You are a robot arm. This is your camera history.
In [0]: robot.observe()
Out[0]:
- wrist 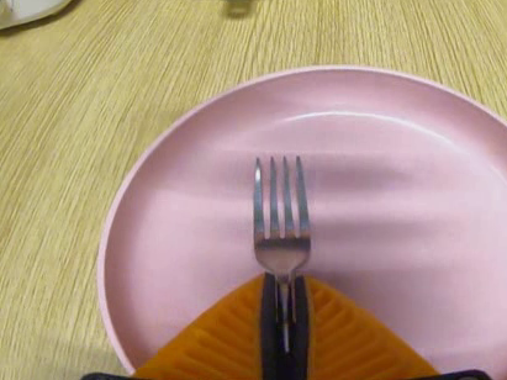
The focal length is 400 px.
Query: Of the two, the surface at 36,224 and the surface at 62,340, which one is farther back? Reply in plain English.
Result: Of the pair the surface at 36,224 and the surface at 62,340, the one farther out is the surface at 36,224.
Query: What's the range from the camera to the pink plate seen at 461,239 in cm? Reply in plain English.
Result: In this image, the depth of the pink plate seen at 461,239 is roughly 16.5cm.
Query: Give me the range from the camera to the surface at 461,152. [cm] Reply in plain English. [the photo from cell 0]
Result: The distance from the camera to the surface at 461,152 is 18.5cm.
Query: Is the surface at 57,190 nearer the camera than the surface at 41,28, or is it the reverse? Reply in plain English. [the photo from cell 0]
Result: Checking the surface at 57,190 against the surface at 41,28, the one with less depth is the surface at 57,190.
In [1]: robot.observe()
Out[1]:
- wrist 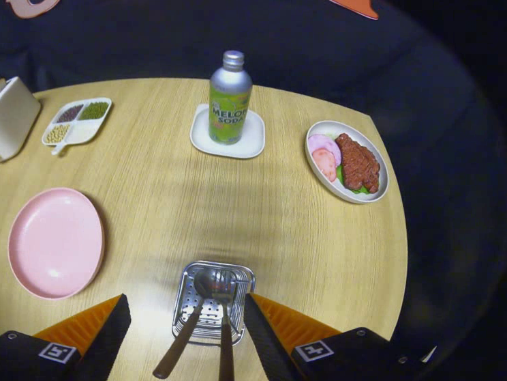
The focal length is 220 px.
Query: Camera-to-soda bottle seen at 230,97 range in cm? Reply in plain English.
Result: From the viewpoint of this photo, the soda bottle seen at 230,97 is 28.6cm away.
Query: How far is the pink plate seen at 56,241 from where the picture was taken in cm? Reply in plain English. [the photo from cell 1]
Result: Judging by eye, the pink plate seen at 56,241 is 24.0cm from the camera.
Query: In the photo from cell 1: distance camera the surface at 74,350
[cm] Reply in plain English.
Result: The z-distance from the camera to the surface at 74,350 is 4.2cm.
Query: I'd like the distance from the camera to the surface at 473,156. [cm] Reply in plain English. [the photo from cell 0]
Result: The distance between the lens and the surface at 473,156 is 18.2cm.
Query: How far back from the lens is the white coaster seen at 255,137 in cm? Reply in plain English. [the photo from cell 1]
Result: In camera coordinates, the white coaster seen at 255,137 has a depth of 41.7cm.
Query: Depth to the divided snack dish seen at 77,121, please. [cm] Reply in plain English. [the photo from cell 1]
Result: The estimated depth of the divided snack dish seen at 77,121 from the camera is 34.7cm.
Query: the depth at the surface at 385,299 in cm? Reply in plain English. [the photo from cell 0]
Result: Measured from the camera, the surface at 385,299 is 15.5cm away.
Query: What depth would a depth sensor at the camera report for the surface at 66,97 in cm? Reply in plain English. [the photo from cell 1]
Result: The surface at 66,97 has a depth from the camera of 40.1cm.
